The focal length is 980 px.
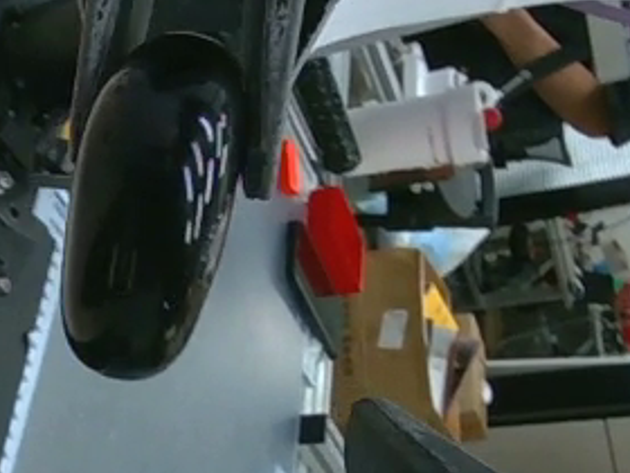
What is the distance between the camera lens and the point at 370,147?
1179 mm

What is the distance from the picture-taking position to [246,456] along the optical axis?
759 millimetres

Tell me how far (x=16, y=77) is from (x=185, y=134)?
385 millimetres

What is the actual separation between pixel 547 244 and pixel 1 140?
571.2 centimetres

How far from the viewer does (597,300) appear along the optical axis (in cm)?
573.3

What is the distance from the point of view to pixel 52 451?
1.624ft

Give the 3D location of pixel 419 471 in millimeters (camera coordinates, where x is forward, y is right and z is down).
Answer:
(118, 12, 28)

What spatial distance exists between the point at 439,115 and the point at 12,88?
2.364 ft

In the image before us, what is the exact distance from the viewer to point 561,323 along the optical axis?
5784mm

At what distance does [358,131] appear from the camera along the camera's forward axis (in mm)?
1181

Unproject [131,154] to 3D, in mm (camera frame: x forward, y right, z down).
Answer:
(151, -29, -13)

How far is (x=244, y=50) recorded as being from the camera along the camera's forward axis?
16.2cm

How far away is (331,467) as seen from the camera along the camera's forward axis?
917 millimetres

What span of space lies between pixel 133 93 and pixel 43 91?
380 mm

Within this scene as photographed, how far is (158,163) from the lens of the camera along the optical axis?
151mm

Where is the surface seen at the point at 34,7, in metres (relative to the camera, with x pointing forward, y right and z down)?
(0.524, -0.154, -0.126)

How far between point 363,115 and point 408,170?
0.268ft
